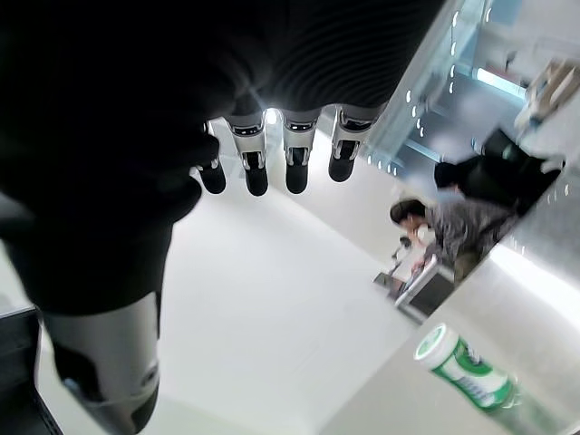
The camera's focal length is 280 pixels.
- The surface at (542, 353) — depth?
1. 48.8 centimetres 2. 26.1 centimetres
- 2. 26.1 centimetres
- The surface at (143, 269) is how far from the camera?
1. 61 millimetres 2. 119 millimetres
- 1. 61 millimetres
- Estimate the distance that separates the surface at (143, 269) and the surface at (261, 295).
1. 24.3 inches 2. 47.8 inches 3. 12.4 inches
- 2. 47.8 inches
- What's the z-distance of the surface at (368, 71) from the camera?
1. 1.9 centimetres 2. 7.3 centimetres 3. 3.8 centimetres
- 2. 7.3 centimetres
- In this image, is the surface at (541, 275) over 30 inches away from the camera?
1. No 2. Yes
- 1. No
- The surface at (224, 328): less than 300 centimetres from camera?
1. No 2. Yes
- 2. Yes
